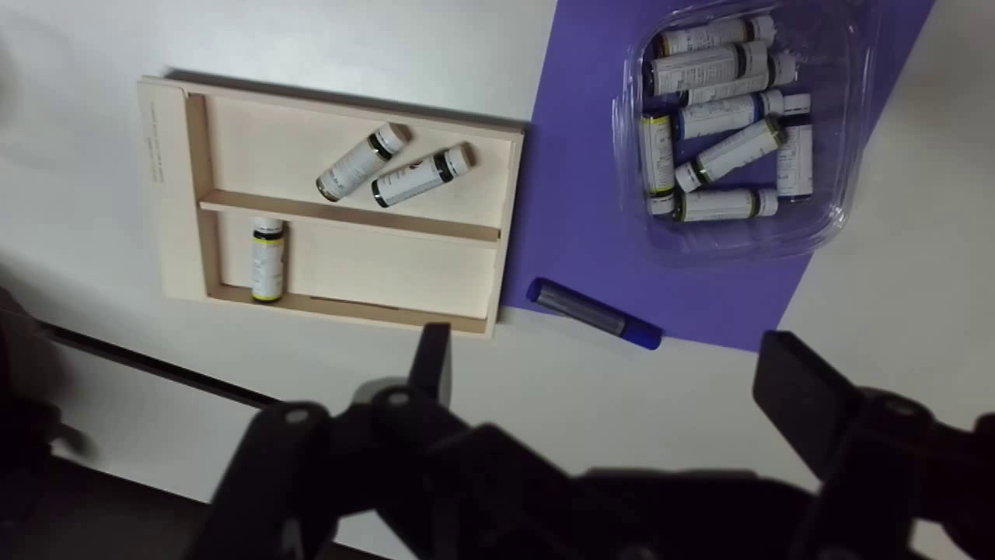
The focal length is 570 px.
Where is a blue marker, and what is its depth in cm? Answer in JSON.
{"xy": [583, 308], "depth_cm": 49.6}
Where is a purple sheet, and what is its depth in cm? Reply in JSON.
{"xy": [574, 155], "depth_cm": 45.5}
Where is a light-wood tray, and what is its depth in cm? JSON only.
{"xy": [167, 194], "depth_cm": 45.3}
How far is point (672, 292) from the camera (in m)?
0.504
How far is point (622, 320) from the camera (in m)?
0.505
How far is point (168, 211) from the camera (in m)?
0.460
